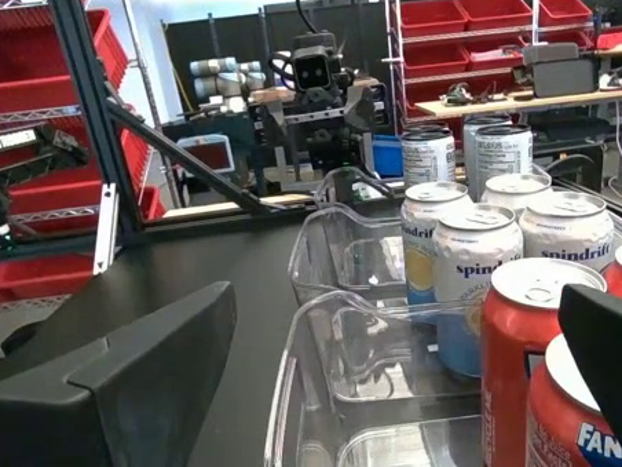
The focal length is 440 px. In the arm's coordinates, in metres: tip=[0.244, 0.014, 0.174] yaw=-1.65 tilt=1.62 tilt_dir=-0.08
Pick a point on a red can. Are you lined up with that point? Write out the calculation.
Red can: at (570, 440)
Going straight down, the gripper lands at: (415, 455)
Error right in the image: about 0.053 m
Error up in the image: about 0.019 m
Image right, in the arm's axes = (cos(yaw), sin(yaw)) = (cos(-1.65), sin(-1.65)) = (-0.079, -0.997)
Image up, in the arm's axes = (-sin(yaw), cos(yaw)) = (0.997, -0.079)
Move = error right * image right + error up * image up = 0.053 * (-0.079, -0.997) + 0.019 * (0.997, -0.079) = (0.015, -0.054) m
Goal = tip + move = (0.244, 0.014) + (0.015, -0.054) = (0.259, -0.040) m
Length of the move = sqrt(0.015^2 + (-0.054)^2) = 0.056 m
Lined up (within 0.02 m)? 0.056 >= 0.02, so no
